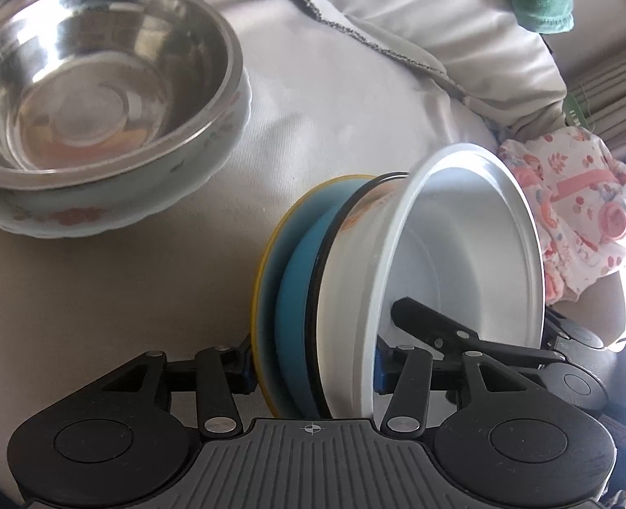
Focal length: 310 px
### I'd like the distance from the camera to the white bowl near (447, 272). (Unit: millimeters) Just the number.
169

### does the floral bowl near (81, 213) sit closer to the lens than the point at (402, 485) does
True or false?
false

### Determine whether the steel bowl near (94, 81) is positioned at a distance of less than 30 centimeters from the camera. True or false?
true

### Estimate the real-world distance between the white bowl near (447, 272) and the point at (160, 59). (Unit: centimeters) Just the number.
23.3

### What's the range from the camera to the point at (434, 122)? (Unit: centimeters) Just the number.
39.7

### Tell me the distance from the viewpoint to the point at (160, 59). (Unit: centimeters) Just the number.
16.4

